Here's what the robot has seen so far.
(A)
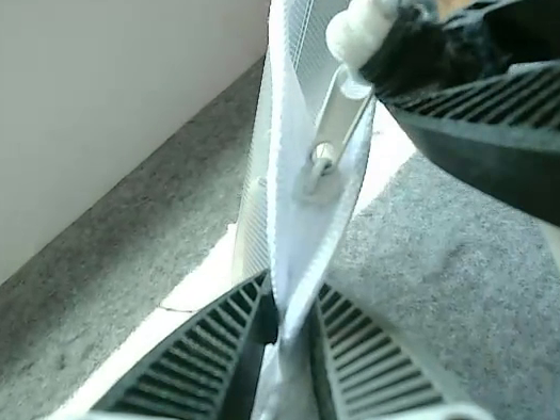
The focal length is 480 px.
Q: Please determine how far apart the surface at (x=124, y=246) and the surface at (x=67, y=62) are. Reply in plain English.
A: The surface at (x=124, y=246) and the surface at (x=67, y=62) are 16.2 cm apart.
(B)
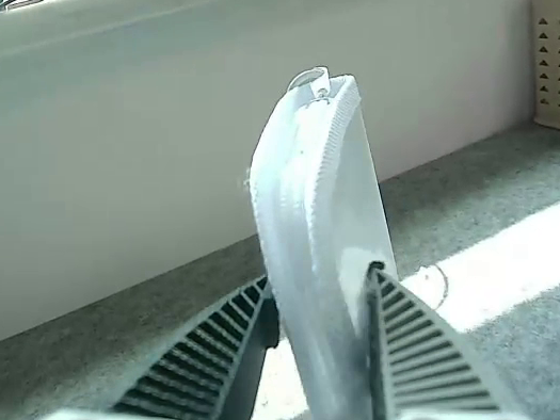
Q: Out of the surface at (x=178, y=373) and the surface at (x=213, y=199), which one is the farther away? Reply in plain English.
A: For the surface at (x=178, y=373) versus the surface at (x=213, y=199), the deeper object is the surface at (x=213, y=199).
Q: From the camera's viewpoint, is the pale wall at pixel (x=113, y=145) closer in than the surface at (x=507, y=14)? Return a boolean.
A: true
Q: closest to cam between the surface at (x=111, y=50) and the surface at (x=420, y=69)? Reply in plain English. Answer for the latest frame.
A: Comparing the surface at (x=111, y=50) with the surface at (x=420, y=69), the nearer to the camera is the surface at (x=111, y=50).
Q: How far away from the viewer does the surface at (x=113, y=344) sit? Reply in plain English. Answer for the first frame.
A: The surface at (x=113, y=344) sits 32.2 cm from the camera.
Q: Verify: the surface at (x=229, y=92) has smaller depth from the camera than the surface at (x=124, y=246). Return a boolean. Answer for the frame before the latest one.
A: false
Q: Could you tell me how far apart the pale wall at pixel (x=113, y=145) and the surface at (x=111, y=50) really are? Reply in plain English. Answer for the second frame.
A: Taking depth into account, the pale wall at pixel (x=113, y=145) and the surface at (x=111, y=50) are 8.3 cm apart.
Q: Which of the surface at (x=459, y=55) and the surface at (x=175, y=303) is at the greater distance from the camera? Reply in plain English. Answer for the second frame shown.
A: Out of the surface at (x=459, y=55) and the surface at (x=175, y=303), the one further from the camera is the surface at (x=459, y=55).
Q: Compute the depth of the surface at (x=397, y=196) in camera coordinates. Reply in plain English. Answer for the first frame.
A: The range from the camera to the surface at (x=397, y=196) is 32.3 cm.
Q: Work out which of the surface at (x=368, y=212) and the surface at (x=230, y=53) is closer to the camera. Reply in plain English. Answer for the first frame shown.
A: Between the surface at (x=230, y=53) and the surface at (x=368, y=212), the nearer to the camera turns out to be the surface at (x=368, y=212).
